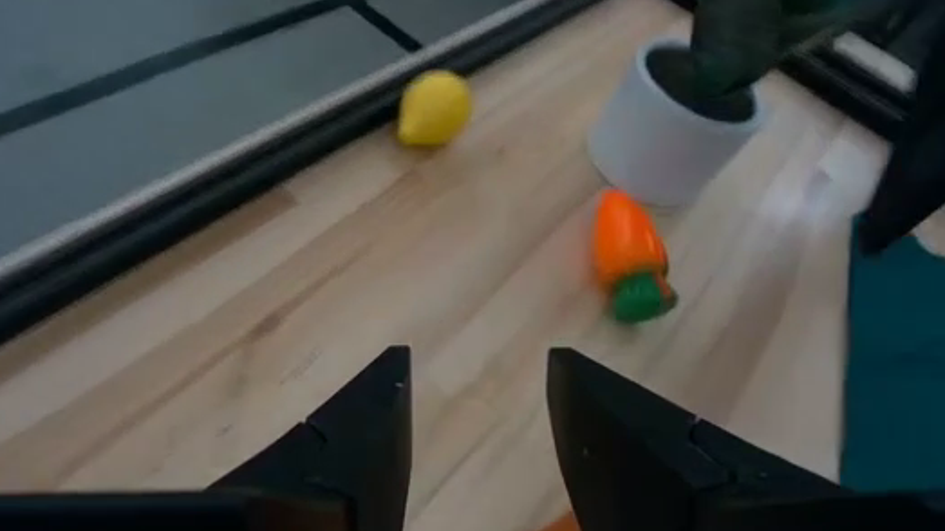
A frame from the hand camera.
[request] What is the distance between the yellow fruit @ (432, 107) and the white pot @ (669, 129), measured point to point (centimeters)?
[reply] 15.0 cm
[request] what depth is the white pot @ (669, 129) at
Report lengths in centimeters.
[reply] 36.7 cm
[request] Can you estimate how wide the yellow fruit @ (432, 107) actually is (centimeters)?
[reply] 4.5 cm
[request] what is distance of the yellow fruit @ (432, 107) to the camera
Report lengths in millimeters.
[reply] 368 mm
